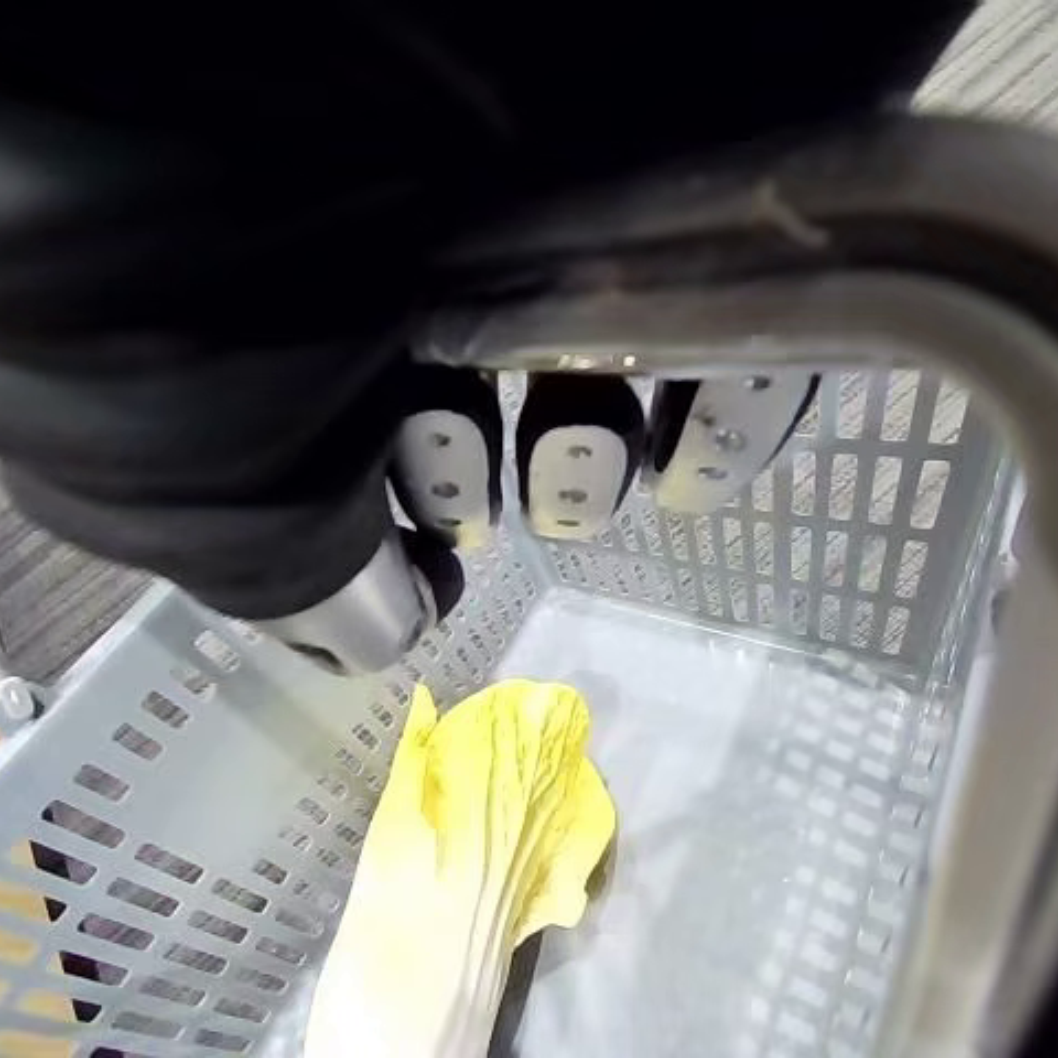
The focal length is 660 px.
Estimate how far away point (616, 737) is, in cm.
32.2
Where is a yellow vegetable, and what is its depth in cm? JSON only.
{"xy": [497, 816], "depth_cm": 26.4}
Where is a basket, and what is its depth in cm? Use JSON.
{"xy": [128, 882], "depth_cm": 22.2}
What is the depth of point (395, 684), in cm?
29.3
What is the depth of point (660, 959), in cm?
26.6
